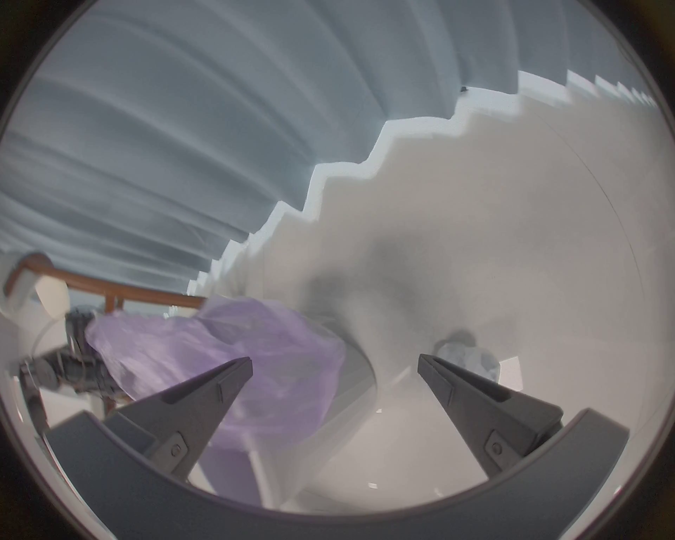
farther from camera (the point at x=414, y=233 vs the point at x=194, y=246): the point at x=194, y=246
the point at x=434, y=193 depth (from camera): 26.9 cm
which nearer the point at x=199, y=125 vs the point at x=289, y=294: the point at x=199, y=125
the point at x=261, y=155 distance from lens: 30.0 cm
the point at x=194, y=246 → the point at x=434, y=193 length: 71.0 cm
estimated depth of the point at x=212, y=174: 33.7 cm
